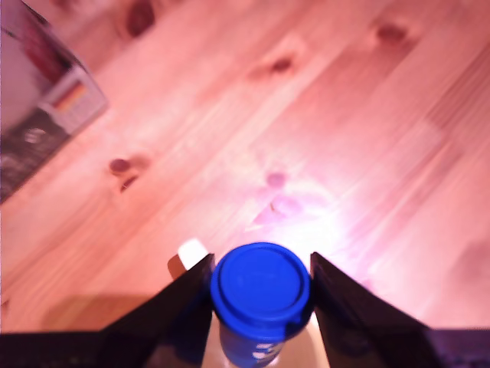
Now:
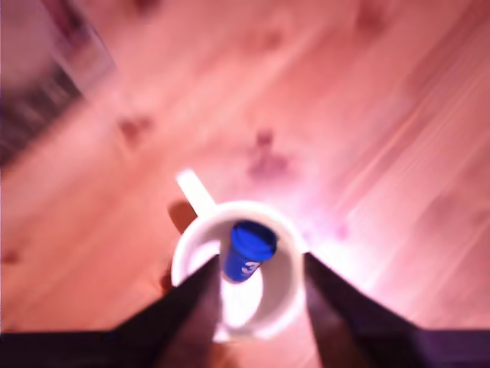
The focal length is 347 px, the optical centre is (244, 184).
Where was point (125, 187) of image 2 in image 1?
[122, 239]
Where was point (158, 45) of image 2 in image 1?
[155, 74]
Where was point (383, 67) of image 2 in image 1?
[408, 95]
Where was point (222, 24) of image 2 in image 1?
[226, 47]
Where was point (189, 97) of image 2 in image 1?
[190, 134]
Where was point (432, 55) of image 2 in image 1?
[462, 79]
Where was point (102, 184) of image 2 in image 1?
[95, 236]
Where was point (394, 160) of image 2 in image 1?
[421, 203]
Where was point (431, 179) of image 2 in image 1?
[463, 225]
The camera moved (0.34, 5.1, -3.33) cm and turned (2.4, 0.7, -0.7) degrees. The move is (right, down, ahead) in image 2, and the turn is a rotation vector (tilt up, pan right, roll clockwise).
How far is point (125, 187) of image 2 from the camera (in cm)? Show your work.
In image 1: (122, 239)
Lens distortion: small
With the camera's turn undone = (122, 239) rotated by (-2.4, -0.7, 0.7) degrees = (116, 253)
Shift in y = 253 - 187 = 66 px
Pixels from centre = 253 - 184 = 69 px
Depth = (focal length · move down - pixels from centre · move ahead) / shift = (347 · 5.1 - 69 · (-3.33)) / 66 = (1769.7 - (-229.77)) / 66 = 1999.47 / 66 = 30.3 cm
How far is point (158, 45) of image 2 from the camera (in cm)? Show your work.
In image 1: (155, 74)
Lens distortion: small
With the camera's turn undone = (155, 74) rotated by (-2.4, -0.7, 0.7) degrees = (153, 88)
Shift in y = 88 - 45 = 43 px
Pixels from centre = 88 - 184 = -96 px
Depth = (focal length · move down - pixels from centre · move ahead) / shift = (347 · 5.1 - (-96) · (-3.33)) / 43 = (1769.7 - 319.68) / 43 = 1450.02 / 43 = 33.7 cm
